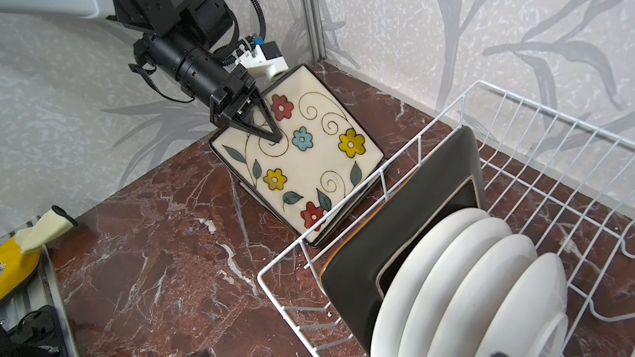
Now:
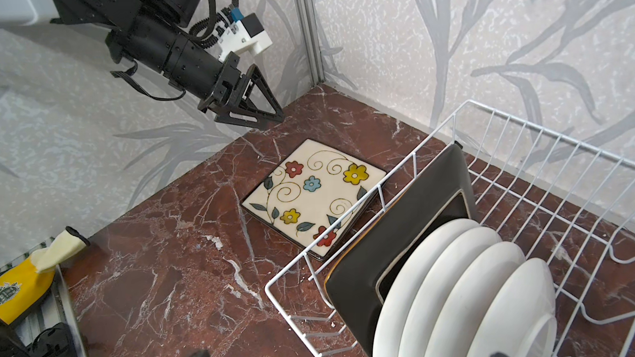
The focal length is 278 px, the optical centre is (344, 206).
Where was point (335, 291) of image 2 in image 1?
[331, 283]
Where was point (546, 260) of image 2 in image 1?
[557, 254]
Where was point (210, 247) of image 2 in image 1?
[203, 231]
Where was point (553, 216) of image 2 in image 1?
[563, 207]
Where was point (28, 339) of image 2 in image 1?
[13, 321]
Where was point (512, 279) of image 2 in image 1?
[525, 276]
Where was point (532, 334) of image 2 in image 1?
[544, 335]
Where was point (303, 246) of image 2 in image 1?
[299, 233]
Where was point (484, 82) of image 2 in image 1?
[496, 62]
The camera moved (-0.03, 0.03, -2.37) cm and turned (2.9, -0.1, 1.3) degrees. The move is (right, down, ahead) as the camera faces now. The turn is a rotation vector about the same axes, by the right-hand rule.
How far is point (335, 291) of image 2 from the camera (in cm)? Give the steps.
Match in image 1: (331, 283)
Lens distortion: small
Corrected for the turn = (331, 283) rotated by (-2.9, 0.1, -1.3) degrees = (333, 299)
Disparity in y = 299 - 291 = 8 px, too small to triangulate
Estimated depth ≈ 22.9 cm
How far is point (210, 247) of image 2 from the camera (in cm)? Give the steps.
Match in image 1: (203, 231)
Lens distortion: small
Corrected for the turn = (203, 231) rotated by (-2.9, 0.1, -1.3) degrees = (204, 248)
Disparity in x = 204 - 210 = -6 px, too small to triangulate
Estimated depth ≈ 51.4 cm
